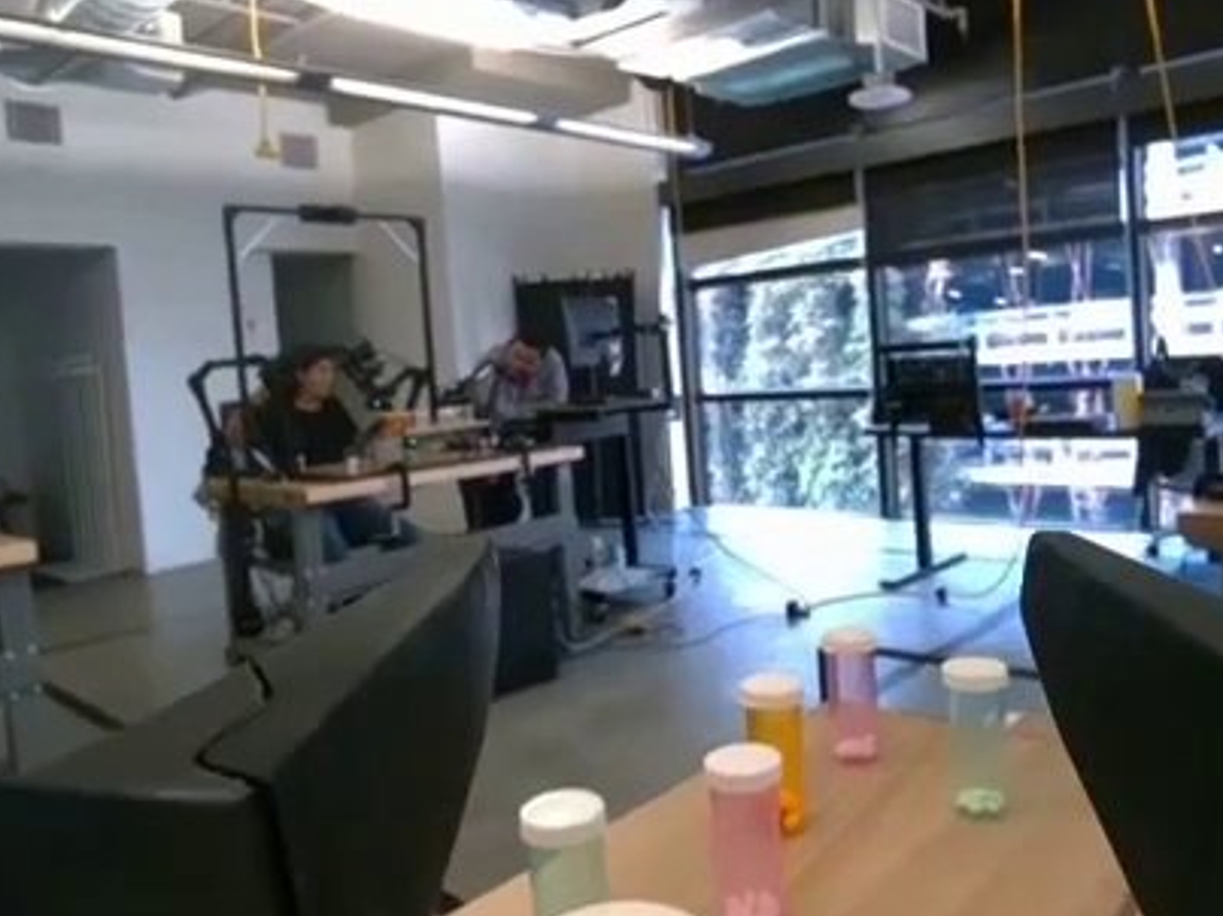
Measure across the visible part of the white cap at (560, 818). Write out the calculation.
Physical span ≈ 2.6 cm
Edge pixels: (520, 818), (605, 818)
Apparent span = 605 - 520 = 85 px
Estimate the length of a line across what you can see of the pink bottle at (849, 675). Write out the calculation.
Physical span ≈ 6.3 cm
Edge pixels: (847, 628), (853, 762)
Apparent span = √((853 - 847)² + (762 - 628)²) = 134 px
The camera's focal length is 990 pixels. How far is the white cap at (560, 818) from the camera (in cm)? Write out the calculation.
Distance from the camera = focal length · physical span / apparent span = 990 · 2.6 / 85 = 30.3 cm
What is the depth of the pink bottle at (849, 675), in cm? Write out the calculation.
Distance from the camera = focal length · physical span / apparent span = 990 · 6.3 / 134 = 46.5 cm
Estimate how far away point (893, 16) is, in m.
4.423
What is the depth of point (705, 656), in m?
3.630
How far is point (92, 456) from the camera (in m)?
4.954
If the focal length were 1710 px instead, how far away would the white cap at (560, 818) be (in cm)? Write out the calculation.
Distance from the camera = focal length · physical span / apparent span = 1710 · 2.6 / 85 = 52.3 cm
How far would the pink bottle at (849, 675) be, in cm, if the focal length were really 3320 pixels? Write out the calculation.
Distance from the camera = focal length · physical span / apparent span = 3320 · 6.3 / 134 = 156.1 cm
